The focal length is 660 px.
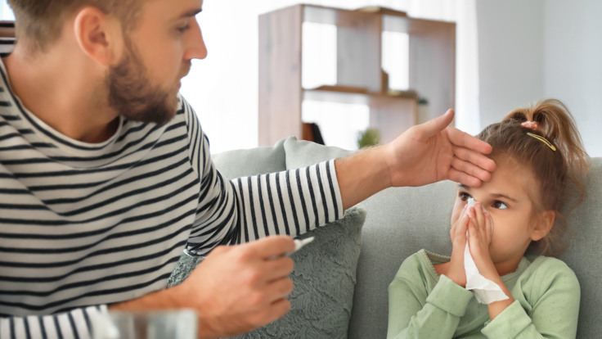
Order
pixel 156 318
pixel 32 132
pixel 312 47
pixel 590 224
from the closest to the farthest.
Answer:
pixel 156 318, pixel 32 132, pixel 590 224, pixel 312 47

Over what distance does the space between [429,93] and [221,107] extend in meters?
1.51

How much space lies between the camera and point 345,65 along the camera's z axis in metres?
4.21

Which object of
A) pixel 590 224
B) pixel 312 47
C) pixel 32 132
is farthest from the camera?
pixel 312 47

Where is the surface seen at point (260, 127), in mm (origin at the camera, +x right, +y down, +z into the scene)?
(-243, -252, 3951)

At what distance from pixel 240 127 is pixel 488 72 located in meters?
2.15

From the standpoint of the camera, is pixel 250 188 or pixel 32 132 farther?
pixel 250 188

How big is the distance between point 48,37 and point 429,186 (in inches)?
35.0

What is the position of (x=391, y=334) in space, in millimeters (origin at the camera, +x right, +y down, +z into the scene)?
(188, 342, 1370)

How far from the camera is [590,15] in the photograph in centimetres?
468

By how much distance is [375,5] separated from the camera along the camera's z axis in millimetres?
4461

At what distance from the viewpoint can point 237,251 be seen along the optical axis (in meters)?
0.87

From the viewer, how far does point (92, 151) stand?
1.07 m

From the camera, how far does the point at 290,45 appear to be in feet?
12.4

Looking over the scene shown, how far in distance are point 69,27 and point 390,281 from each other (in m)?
0.87

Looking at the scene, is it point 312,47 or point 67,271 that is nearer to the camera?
point 67,271

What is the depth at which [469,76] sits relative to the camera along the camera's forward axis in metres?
4.94

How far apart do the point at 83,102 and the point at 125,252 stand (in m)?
0.26

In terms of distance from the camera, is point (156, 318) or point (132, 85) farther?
point (132, 85)

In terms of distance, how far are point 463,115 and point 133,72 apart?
13.7ft

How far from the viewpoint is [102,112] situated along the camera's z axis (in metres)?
1.10

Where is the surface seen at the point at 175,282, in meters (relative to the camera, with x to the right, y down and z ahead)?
(-0.29, 0.26, 1.52)

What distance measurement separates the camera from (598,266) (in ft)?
4.26
